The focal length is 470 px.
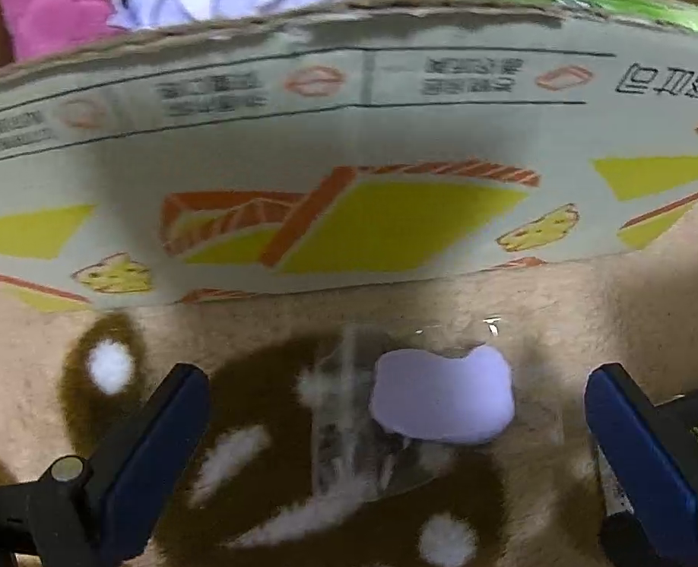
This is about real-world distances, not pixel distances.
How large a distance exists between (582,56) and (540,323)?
0.11 m

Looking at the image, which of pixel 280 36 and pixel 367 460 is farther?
pixel 367 460

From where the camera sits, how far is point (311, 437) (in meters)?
0.14

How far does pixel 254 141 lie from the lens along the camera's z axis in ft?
0.26

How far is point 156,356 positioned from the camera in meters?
0.15

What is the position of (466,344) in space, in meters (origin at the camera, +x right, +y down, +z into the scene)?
(0.038, 0.021, 0.150)

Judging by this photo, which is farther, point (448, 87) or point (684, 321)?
point (684, 321)

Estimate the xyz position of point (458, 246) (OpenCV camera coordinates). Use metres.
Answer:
(0.031, -0.010, 0.132)

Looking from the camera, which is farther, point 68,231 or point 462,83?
point 68,231

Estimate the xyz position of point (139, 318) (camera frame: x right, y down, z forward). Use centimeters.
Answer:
(-7.4, 1.3, 15.4)

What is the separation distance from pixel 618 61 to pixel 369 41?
43 millimetres

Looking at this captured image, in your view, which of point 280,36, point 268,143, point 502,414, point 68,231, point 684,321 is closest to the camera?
point 280,36

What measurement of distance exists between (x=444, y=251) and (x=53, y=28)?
14.0cm

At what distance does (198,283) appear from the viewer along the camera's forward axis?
137 mm

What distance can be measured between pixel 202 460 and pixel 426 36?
0.14 m

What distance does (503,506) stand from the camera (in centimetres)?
13.4

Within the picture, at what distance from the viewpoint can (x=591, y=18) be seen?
0.179 ft

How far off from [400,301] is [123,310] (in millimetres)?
98

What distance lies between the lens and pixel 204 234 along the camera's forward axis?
0.11 meters

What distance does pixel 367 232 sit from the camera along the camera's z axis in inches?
4.63

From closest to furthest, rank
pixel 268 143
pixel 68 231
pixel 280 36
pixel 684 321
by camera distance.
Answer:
pixel 280 36
pixel 268 143
pixel 68 231
pixel 684 321

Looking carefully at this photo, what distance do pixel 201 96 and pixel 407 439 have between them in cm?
11.6

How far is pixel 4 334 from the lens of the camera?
14.9 centimetres
